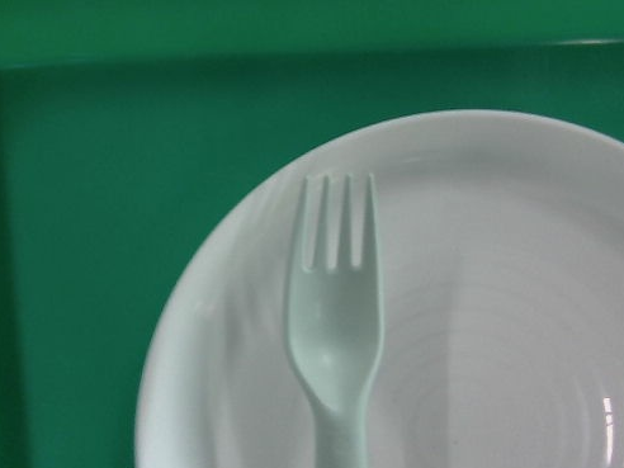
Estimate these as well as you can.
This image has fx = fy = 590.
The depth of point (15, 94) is 172 mm.
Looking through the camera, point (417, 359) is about 175 mm away.
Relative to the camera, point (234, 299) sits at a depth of 169 mm.
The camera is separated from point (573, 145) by 164 mm.
